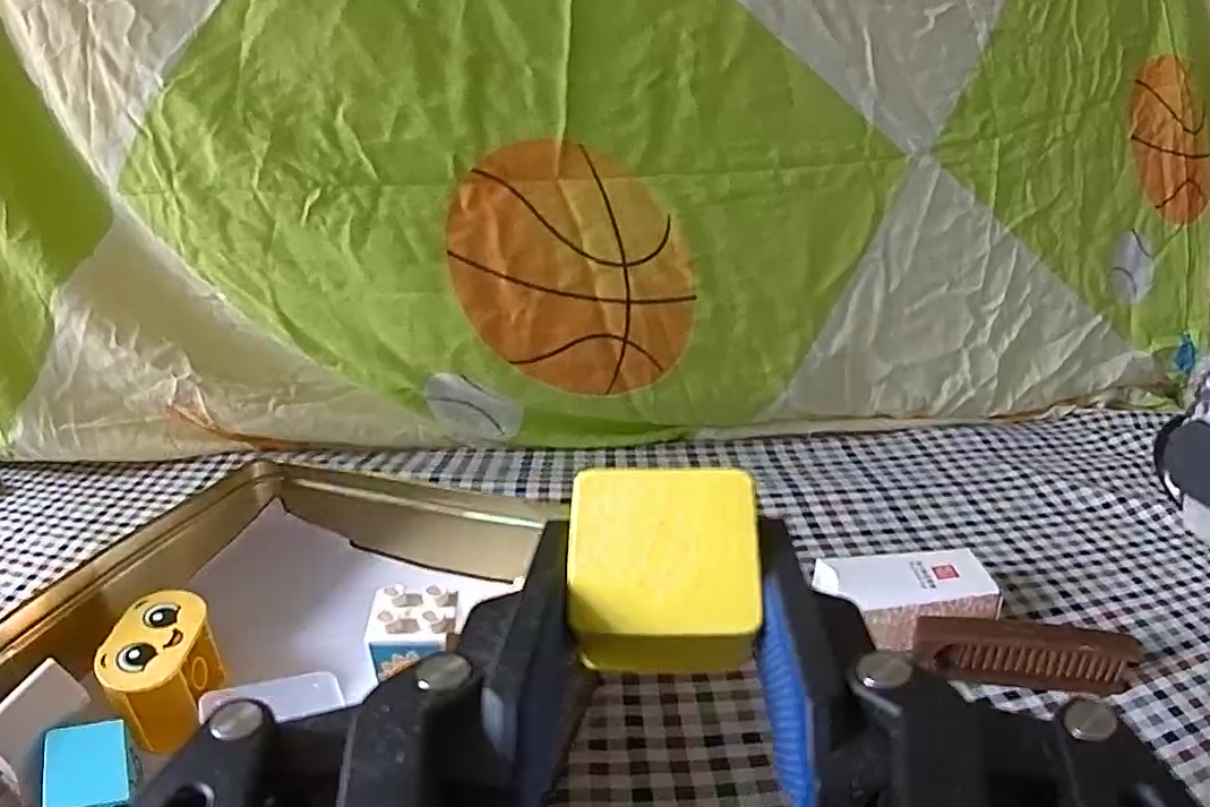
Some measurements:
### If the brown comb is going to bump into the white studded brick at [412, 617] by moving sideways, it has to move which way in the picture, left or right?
Left

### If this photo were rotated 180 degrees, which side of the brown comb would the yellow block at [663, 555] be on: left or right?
Right

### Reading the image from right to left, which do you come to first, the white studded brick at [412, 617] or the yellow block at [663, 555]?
The yellow block

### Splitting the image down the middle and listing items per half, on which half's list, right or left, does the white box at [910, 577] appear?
Right

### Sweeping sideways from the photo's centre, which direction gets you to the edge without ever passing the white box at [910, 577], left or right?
Left

